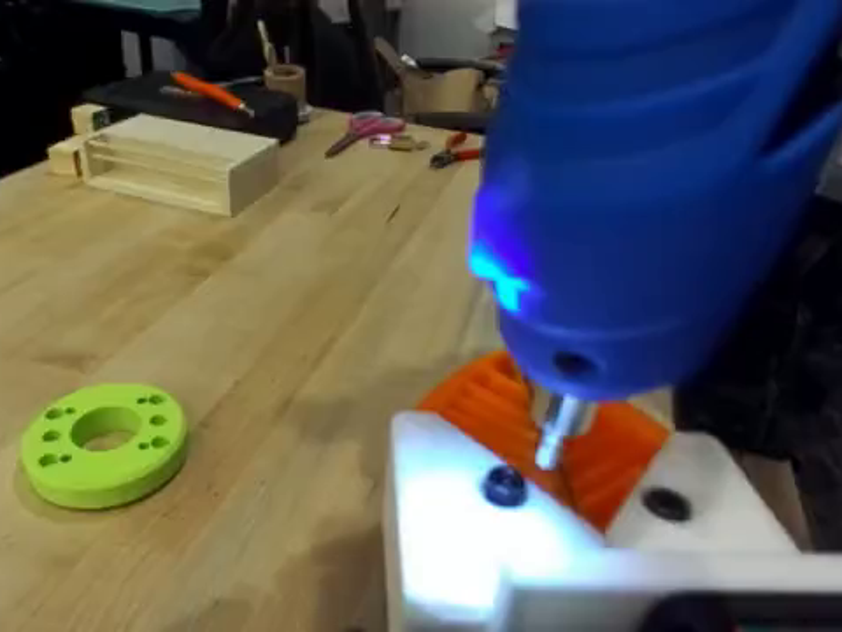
1. To pick up the green disc, how wide is it across? Use a full sentence.
The span of the green disc from edge to edge is 8.6 cm.
